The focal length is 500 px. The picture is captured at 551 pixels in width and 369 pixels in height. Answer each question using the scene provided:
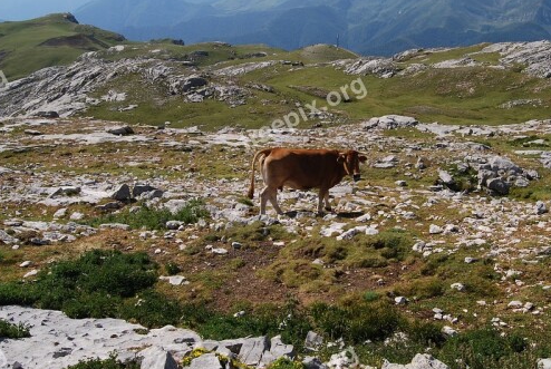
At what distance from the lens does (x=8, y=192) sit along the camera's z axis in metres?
26.0

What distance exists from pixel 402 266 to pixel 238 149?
2361 cm

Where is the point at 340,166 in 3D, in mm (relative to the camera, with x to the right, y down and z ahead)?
(2567, -704, 19519)

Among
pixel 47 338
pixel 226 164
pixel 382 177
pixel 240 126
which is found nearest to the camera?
pixel 47 338

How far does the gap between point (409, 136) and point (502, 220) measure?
2627cm

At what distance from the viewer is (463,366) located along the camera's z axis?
30.4 ft

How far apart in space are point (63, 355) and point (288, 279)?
594 cm

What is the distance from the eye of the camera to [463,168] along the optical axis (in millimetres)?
23099

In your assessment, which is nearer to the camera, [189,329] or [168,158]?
[189,329]

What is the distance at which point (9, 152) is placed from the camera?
124 feet

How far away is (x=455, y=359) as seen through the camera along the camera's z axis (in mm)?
9554

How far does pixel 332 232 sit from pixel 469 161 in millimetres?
10796

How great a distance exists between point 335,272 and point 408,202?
7003 mm

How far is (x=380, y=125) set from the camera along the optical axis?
48.5 m

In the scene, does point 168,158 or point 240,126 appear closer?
point 168,158

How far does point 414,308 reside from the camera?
12.3m

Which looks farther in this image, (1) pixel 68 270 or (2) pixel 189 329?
(1) pixel 68 270

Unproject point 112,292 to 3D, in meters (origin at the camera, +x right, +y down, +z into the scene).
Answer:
(-4.43, 2.93, 14.69)

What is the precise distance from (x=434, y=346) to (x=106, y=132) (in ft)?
128

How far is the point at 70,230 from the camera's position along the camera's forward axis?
20215 millimetres

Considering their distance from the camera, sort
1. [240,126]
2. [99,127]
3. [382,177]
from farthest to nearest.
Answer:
1. [240,126]
2. [99,127]
3. [382,177]

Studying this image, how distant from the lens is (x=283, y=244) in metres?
17.0

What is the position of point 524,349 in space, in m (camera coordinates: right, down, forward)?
(4.87, 3.22, 9.70)
